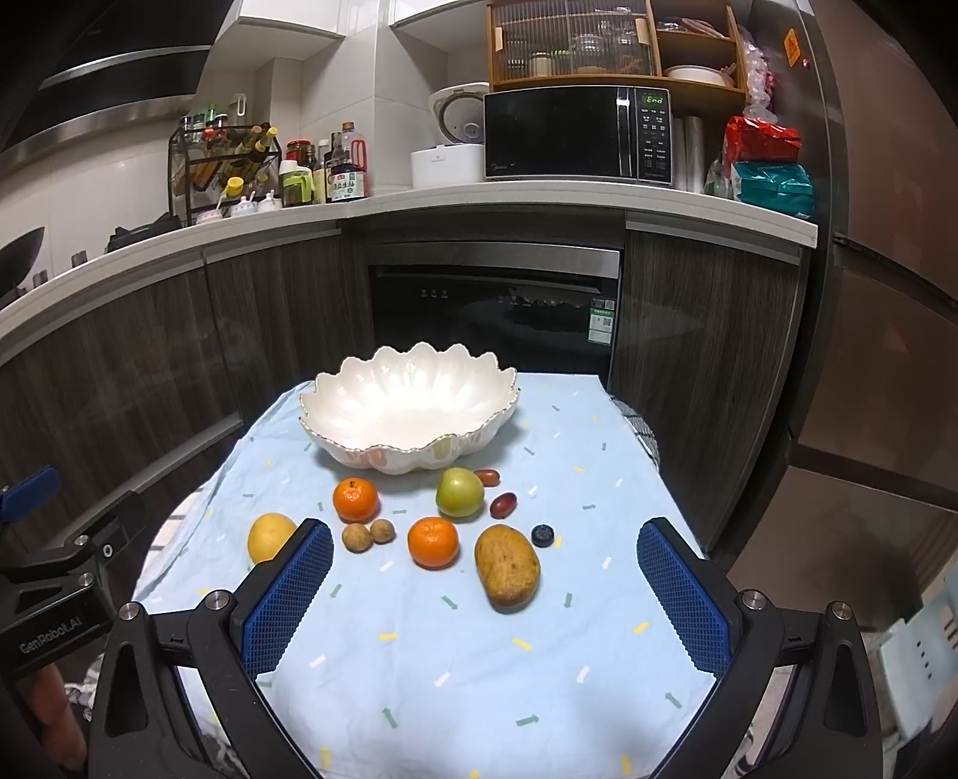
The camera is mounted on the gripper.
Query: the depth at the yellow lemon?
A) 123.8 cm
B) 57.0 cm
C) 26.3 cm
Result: C)
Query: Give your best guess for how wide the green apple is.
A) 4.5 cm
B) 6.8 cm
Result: A)
